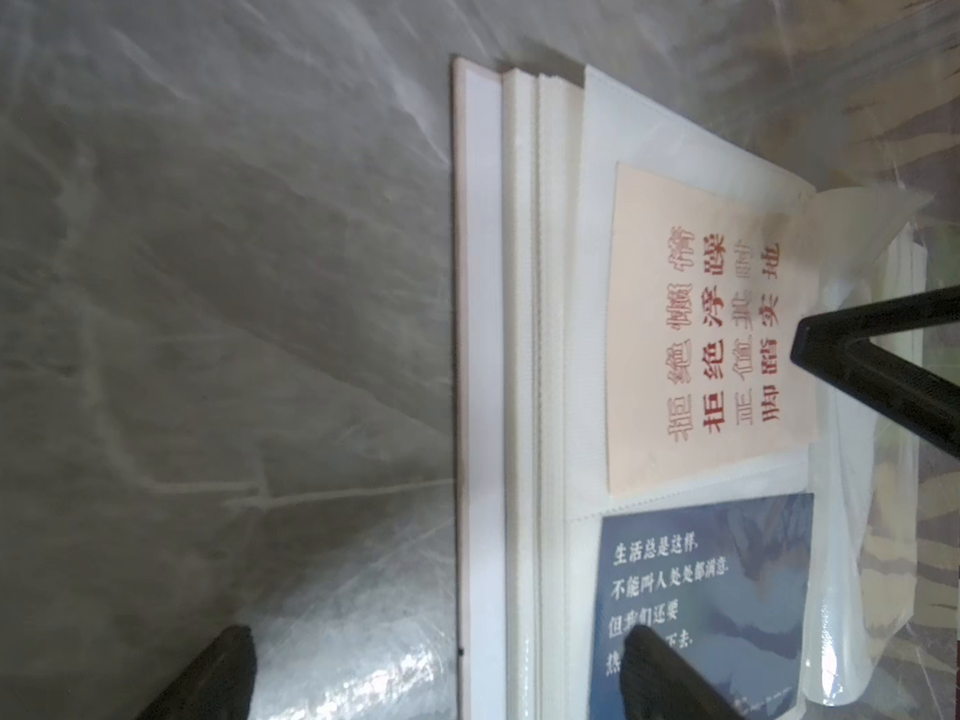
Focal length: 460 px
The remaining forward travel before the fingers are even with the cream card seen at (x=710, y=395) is 85 millimetres.
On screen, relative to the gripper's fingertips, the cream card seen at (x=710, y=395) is higher.
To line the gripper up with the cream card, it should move 100 millimetres right and 15 millimetres up.
